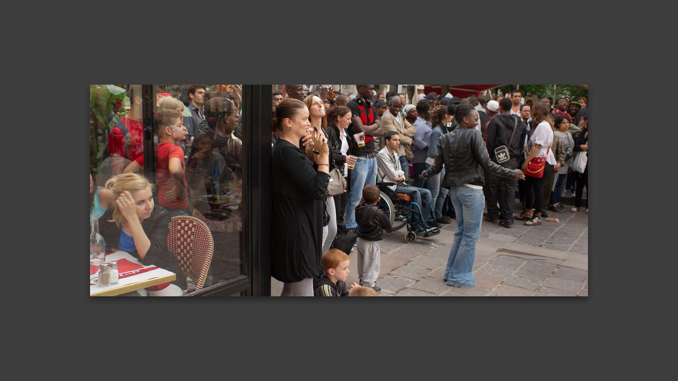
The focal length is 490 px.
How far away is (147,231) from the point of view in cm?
304

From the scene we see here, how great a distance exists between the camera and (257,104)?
9.91 feet

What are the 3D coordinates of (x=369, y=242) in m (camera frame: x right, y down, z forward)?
(0.22, 0.38, 3.57)

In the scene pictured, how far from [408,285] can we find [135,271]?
1.84m

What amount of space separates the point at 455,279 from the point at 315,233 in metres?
1.17

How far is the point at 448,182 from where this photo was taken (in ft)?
12.3

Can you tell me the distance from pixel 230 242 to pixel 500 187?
218 cm

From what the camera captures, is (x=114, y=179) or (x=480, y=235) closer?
(x=114, y=179)

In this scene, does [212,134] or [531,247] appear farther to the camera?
[531,247]

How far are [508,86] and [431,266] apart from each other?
1.44 m

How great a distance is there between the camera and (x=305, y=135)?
9.93ft

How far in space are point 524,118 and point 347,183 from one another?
6.02 feet

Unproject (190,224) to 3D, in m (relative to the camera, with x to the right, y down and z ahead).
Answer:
(-0.95, 0.22, 3.13)

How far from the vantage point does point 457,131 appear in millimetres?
3730

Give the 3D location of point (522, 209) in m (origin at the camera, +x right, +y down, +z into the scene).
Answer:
(1.51, 0.16, 4.03)

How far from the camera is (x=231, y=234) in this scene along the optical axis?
315cm

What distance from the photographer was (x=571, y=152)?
417cm

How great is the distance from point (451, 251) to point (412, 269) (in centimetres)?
35

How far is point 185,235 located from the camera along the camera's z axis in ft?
10.3

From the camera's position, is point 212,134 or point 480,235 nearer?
point 212,134

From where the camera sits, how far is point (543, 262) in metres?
3.69

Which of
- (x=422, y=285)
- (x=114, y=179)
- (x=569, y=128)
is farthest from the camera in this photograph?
(x=569, y=128)

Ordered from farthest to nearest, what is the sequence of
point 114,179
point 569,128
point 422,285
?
point 569,128
point 422,285
point 114,179
